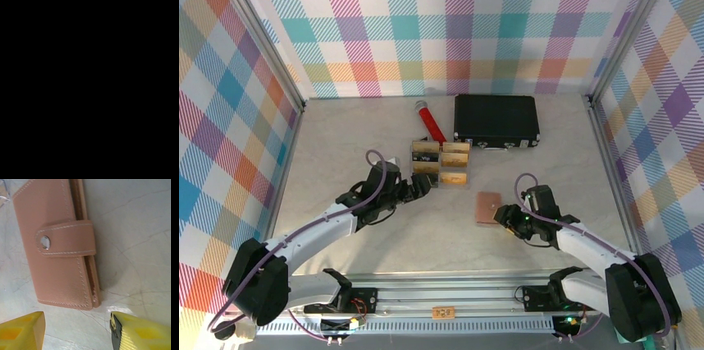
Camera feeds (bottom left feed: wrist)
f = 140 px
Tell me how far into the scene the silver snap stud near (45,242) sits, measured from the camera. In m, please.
0.101 metres
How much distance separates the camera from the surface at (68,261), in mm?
99 millimetres
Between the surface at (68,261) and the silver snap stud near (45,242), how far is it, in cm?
2.2 centimetres
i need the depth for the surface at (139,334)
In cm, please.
7.3 centimetres
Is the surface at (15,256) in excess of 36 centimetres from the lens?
no
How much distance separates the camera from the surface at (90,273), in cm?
9.7 centimetres
